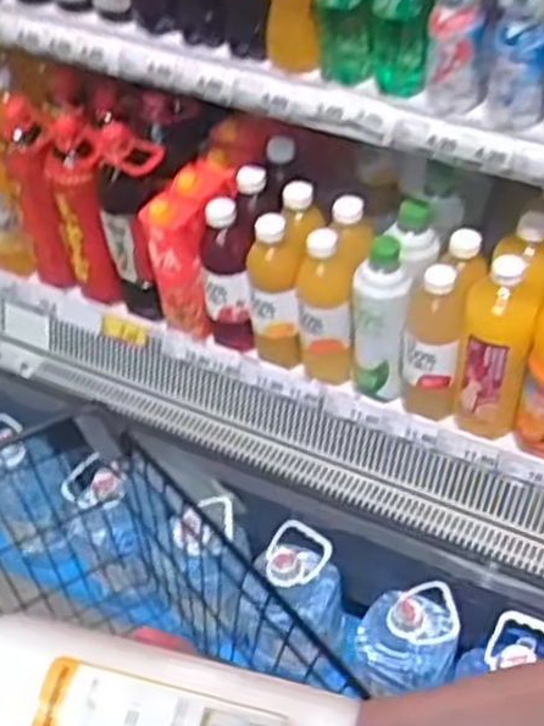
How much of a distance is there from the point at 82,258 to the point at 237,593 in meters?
0.622

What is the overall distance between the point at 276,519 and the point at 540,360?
17.97 inches

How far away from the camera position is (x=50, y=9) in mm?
1323

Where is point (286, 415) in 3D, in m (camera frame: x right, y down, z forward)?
(0.022, 0.081, 1.366)

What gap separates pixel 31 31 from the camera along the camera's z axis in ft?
4.412

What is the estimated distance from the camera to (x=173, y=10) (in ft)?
3.986

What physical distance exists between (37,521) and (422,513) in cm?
54.1

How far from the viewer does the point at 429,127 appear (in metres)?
1.080

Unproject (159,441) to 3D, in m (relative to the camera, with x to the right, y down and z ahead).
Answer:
(-0.173, 0.123, 1.396)

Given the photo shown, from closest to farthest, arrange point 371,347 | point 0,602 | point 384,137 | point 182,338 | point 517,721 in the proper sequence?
point 517,721 < point 0,602 < point 384,137 < point 371,347 < point 182,338

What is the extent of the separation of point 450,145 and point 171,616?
0.652 m

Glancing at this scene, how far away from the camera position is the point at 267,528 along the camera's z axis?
1340 mm

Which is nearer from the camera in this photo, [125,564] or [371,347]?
[125,564]

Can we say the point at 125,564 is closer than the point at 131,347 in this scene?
Yes

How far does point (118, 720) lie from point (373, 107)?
2.763ft

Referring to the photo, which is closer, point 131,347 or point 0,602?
point 0,602

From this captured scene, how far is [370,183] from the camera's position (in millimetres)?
1500

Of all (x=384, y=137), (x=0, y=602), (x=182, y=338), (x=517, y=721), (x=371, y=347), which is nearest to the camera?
(x=517, y=721)

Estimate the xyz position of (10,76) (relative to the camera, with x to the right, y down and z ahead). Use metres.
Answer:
(-0.399, -0.432, 1.489)

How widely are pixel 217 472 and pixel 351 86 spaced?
1.822ft

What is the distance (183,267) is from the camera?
135.9 cm

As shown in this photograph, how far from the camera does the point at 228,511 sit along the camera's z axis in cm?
133.8

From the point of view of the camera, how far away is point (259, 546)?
4.436 ft
